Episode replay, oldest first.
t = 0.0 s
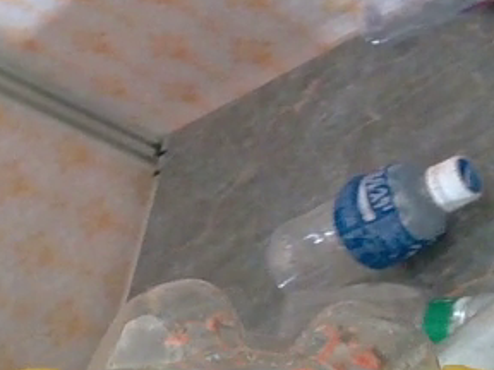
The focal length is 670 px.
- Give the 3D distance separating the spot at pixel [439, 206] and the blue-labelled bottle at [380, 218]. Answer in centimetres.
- around 3.8 cm
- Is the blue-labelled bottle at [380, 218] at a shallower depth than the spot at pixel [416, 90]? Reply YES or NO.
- YES
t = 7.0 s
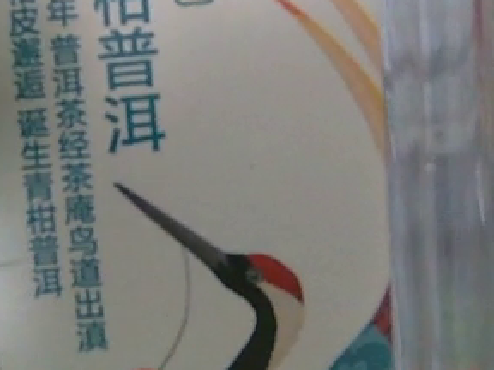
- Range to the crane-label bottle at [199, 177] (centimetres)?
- around 5.9 cm
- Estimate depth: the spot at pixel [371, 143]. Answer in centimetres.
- around 6.1 cm
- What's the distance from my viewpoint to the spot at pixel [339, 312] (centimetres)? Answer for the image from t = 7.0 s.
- around 6.1 cm
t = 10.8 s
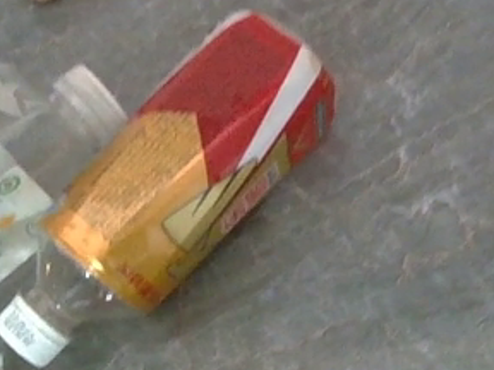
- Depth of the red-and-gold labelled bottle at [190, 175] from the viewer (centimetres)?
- around 28.4 cm
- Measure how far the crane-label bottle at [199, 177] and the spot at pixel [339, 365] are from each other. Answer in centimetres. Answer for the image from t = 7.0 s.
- around 2.1 cm
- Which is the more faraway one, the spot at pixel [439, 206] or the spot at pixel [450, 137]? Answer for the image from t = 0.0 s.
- the spot at pixel [450, 137]
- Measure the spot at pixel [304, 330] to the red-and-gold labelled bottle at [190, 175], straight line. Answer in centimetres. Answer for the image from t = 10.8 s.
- around 8.6 cm
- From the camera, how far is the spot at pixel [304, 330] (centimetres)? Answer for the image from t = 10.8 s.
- around 30.2 cm
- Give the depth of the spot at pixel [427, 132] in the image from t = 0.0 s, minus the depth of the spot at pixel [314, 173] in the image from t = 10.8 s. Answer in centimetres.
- 16.6 cm
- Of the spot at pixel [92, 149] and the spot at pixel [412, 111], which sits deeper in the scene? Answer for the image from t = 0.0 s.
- the spot at pixel [92, 149]
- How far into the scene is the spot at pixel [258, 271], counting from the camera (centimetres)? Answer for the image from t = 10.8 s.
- around 32.1 cm
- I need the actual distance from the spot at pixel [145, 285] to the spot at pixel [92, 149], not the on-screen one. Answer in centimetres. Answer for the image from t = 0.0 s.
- around 23.1 cm
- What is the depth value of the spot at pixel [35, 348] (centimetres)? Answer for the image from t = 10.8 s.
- around 28.5 cm
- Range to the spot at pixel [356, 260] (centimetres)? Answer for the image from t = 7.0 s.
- around 6.1 cm
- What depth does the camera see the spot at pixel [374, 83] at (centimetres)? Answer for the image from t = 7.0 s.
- around 6.0 cm
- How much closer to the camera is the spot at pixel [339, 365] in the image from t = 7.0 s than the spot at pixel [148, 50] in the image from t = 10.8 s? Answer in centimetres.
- 34.5 cm
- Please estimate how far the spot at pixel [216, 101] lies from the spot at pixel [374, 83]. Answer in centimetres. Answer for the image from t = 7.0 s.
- around 1.4 cm
